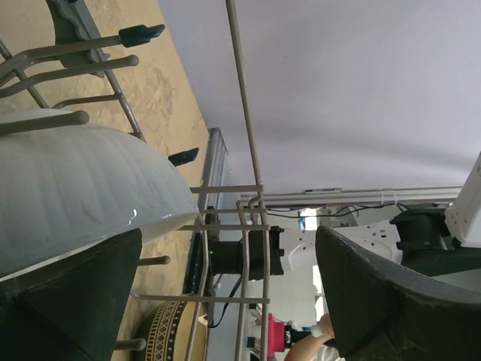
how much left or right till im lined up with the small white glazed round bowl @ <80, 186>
About 1.8 inches to the left, I think.
